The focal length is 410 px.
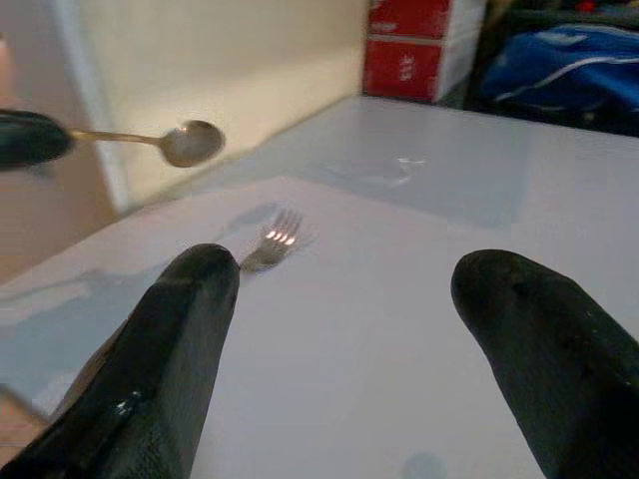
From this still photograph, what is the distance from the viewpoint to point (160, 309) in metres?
0.069

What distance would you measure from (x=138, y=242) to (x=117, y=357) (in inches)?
11.85

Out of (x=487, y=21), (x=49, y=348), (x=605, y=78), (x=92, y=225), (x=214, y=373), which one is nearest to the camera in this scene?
(x=214, y=373)

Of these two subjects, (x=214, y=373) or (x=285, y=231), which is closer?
(x=214, y=373)

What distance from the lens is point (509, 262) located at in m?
0.084

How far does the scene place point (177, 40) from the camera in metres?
0.385

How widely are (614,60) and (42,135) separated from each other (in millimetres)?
739

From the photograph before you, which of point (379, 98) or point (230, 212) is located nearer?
point (230, 212)

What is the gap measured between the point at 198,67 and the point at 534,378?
0.430 metres

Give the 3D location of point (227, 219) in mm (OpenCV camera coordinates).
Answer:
(-84, -15, 367)

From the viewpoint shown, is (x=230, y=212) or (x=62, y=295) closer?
(x=62, y=295)

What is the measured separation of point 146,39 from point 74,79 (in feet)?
0.253

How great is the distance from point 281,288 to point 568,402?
22.9 cm

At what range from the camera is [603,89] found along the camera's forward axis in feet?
2.034

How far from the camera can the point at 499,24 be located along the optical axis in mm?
891

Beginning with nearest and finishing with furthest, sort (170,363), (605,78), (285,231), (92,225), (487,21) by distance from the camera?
(170,363) → (285,231) → (92,225) → (605,78) → (487,21)

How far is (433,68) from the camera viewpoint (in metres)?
0.707

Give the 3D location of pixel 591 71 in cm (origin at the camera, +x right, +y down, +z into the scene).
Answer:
(41.5, -25.3, 61.6)

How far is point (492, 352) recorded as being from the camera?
0.289 ft

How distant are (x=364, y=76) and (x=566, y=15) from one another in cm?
47.5

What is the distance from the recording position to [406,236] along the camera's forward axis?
34.4cm

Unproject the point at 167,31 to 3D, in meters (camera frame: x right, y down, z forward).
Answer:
(-0.142, -0.190, 0.373)

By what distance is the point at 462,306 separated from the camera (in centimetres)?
9.8
